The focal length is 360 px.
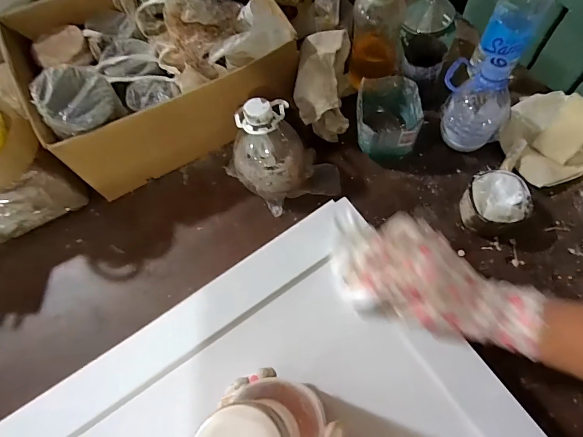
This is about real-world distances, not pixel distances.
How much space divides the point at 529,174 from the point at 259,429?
48.4cm

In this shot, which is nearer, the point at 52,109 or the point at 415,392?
the point at 415,392

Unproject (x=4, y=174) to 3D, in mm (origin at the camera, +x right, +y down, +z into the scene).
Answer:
(-295, -45, 402)

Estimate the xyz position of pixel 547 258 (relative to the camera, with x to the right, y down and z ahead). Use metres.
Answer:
(0.322, 0.051, 0.426)

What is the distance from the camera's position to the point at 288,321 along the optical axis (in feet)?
1.170

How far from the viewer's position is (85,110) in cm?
39.6

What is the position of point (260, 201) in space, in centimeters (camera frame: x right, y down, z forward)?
(-4.0, -2.2, 48.7)

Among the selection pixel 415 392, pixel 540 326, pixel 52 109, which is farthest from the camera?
pixel 52 109

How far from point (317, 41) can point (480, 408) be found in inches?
17.68

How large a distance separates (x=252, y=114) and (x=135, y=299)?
10.09 inches

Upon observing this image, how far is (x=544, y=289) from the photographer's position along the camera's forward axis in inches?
16.27

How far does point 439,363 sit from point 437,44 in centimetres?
40.5

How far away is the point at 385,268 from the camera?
31.5cm

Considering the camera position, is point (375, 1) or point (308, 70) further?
point (308, 70)

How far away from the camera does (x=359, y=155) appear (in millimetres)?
503

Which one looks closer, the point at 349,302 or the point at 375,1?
the point at 349,302

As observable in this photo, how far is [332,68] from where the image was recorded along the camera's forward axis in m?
0.464

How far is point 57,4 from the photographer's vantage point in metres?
0.499

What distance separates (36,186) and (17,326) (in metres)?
0.166

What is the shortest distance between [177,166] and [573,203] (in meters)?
0.544

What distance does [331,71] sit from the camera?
0.464 m

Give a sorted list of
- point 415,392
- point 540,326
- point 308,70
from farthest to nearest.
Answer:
point 308,70 > point 415,392 > point 540,326

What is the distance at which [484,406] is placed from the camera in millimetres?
306
